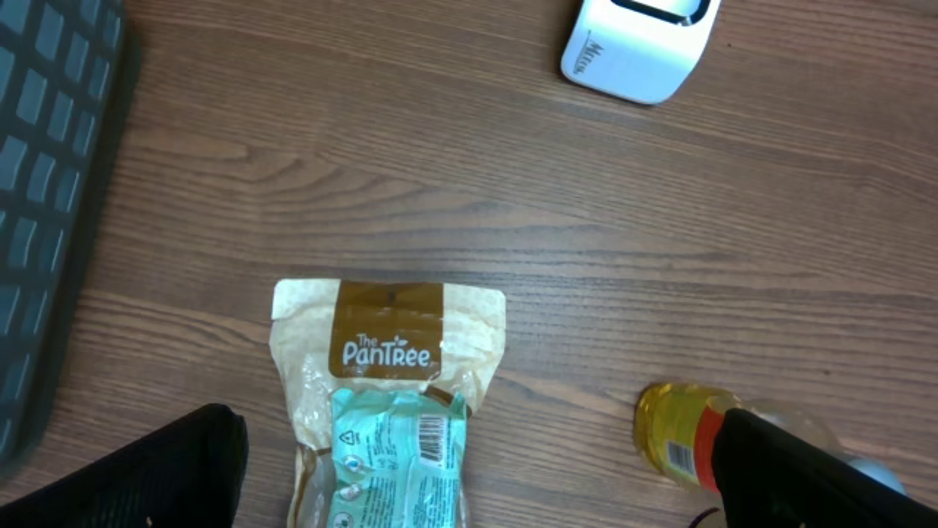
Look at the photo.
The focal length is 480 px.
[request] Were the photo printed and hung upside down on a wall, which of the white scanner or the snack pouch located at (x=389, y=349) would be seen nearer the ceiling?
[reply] the snack pouch
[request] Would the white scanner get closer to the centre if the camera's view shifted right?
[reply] yes
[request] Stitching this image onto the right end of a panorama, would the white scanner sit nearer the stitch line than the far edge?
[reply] no
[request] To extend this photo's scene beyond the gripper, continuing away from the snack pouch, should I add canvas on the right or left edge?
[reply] right
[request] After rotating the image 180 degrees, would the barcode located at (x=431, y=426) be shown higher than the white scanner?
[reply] yes
